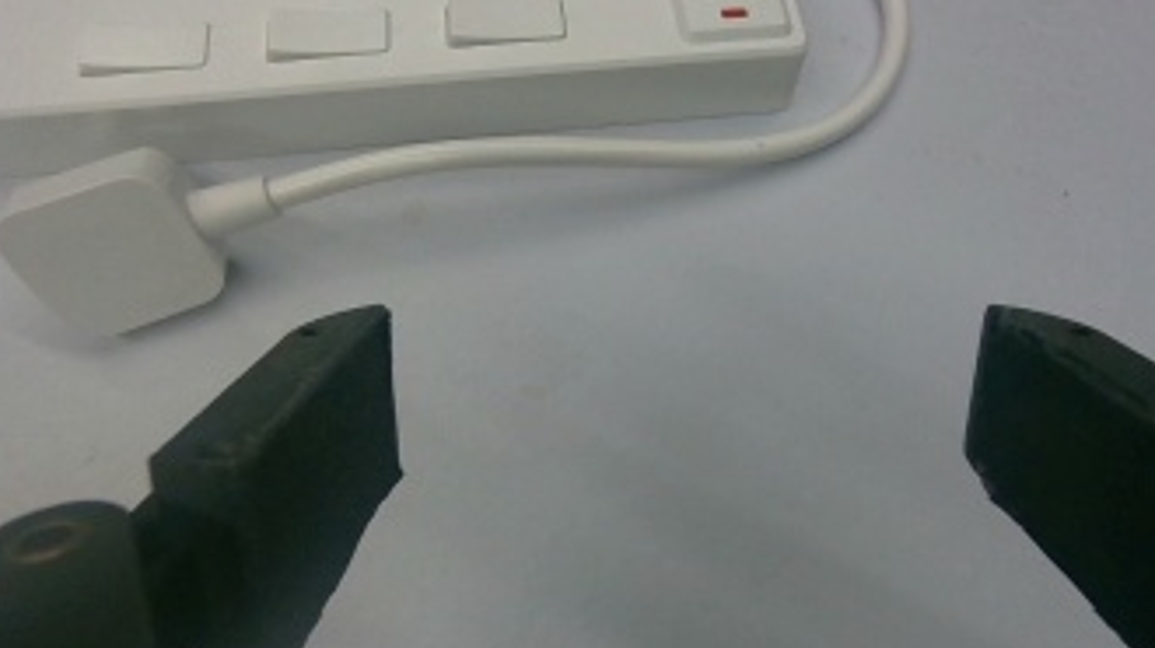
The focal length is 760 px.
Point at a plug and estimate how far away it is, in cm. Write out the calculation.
Pixel: (103, 246)
Endpoints: (18, 276), (193, 217)
Span in pixels = √((193 - 18)² + (276 - 217)²) = 185 px
Real span ≈ 3.8 cm
Depth = focal length · real span / span in pixels = 760 · 3.8 / 185 = 15.6 cm
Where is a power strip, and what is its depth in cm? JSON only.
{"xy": [201, 19], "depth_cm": 19.1}
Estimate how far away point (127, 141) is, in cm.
19.2
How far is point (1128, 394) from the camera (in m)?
0.073
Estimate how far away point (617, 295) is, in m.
0.191
